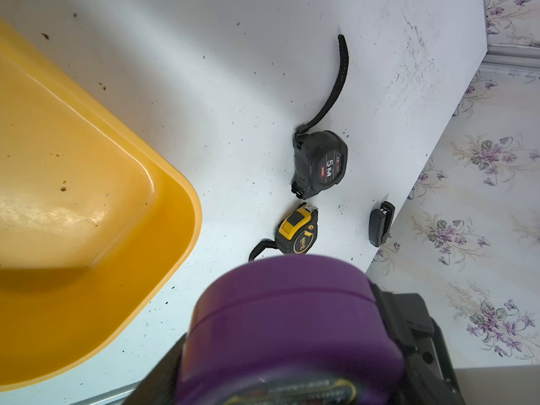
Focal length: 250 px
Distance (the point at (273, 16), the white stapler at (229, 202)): not in the image
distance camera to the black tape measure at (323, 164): 28.8 cm
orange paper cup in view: NO
